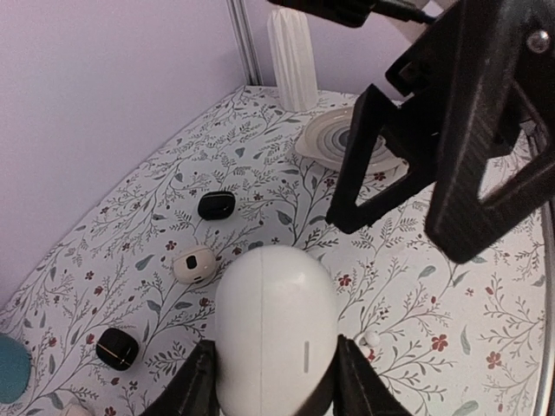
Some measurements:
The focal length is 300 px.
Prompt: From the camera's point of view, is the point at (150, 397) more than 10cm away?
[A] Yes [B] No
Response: [A] Yes

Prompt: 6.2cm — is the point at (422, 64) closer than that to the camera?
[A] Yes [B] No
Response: [B] No

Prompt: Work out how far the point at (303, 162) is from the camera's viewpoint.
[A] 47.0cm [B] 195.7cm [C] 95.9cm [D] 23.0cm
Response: [A] 47.0cm

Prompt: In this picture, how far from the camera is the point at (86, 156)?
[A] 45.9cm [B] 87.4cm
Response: [A] 45.9cm

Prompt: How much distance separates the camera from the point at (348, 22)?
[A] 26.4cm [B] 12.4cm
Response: [B] 12.4cm

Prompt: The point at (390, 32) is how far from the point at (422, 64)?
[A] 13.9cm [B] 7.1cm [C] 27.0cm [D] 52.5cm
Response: [D] 52.5cm

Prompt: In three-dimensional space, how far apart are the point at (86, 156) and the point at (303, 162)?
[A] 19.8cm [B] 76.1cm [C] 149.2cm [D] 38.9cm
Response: [D] 38.9cm

